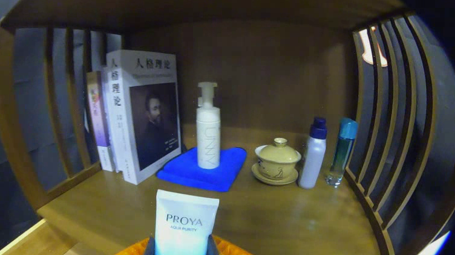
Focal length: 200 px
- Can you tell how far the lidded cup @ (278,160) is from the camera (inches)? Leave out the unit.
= 12.2
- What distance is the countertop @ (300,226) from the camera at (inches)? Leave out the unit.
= 8.8
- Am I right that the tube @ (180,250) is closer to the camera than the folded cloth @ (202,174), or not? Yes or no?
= yes
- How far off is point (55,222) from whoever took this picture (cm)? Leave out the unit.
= 17.0
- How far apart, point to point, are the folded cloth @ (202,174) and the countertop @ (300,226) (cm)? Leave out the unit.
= 18.5
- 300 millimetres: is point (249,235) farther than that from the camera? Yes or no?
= no
